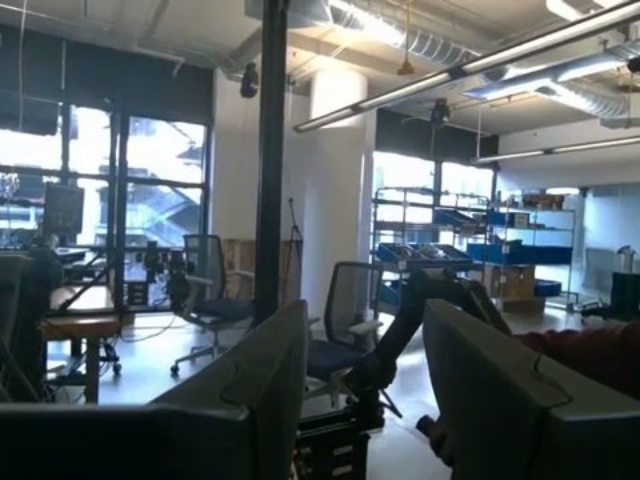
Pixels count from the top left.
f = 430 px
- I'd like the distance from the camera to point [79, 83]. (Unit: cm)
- around 418.1 cm
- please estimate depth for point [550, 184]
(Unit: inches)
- around 209.3 in
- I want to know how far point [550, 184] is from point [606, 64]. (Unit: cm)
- around 238.5 cm
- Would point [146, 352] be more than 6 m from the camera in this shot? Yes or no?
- no
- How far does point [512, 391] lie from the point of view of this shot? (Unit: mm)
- around 64 mm
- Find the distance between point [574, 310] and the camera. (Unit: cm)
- around 477.6 cm
